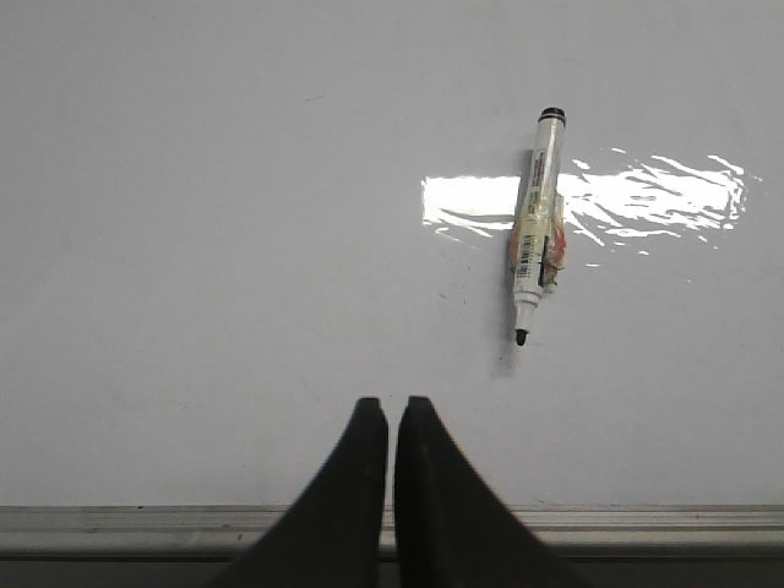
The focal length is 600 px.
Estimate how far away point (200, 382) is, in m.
0.307
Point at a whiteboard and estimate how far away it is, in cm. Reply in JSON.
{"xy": [257, 195], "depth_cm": 34.7}
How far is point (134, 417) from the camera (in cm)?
30.0
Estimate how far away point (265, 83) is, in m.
0.376
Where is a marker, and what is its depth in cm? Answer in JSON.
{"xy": [534, 270], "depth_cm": 30.4}
